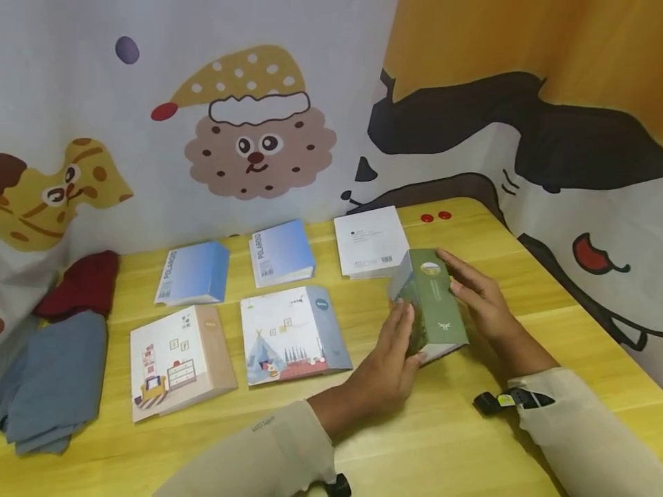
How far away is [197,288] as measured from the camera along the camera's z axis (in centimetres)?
60.8

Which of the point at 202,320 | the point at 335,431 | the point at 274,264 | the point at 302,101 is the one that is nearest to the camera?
the point at 335,431

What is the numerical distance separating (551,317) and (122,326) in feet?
2.54

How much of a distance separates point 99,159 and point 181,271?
0.27 meters

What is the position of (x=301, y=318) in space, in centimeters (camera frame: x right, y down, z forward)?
(-5.4, 13.8, 57.4)

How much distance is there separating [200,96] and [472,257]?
622 millimetres

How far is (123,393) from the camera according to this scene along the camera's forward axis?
19.08 inches

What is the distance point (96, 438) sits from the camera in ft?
1.44

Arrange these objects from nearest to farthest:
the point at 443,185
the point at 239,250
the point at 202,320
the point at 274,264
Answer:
the point at 202,320 < the point at 274,264 < the point at 239,250 < the point at 443,185

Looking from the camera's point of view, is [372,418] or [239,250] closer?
[372,418]

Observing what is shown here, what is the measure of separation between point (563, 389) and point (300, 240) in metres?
0.48

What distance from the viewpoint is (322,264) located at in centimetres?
70.1

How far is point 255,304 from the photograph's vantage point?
1.956 ft

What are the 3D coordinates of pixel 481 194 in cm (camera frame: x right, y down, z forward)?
(34.9, -14.1, 82.0)

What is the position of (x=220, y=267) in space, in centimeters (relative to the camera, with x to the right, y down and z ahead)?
(-23.6, 4.6, 66.2)

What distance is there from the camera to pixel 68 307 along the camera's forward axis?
566mm

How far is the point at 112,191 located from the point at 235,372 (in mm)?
416

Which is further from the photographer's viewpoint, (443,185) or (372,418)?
(443,185)

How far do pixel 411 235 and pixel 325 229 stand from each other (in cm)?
19.8

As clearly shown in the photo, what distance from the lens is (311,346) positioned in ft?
1.76

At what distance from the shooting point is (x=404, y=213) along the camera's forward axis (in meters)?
0.82

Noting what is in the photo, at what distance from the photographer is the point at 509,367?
1.693 ft

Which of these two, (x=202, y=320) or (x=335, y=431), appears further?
(x=202, y=320)
